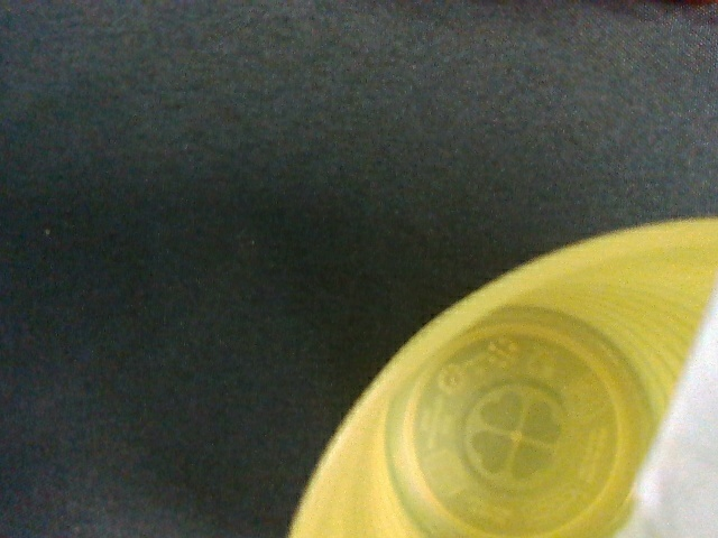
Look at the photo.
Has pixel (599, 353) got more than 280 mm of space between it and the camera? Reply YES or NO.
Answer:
NO
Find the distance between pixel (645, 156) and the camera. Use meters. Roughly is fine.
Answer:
0.14 m
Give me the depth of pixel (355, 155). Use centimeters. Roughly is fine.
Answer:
14 cm
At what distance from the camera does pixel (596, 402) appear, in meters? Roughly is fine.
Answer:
0.14 m
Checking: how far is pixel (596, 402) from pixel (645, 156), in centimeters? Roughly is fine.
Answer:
5 cm
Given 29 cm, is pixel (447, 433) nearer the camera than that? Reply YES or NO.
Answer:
YES
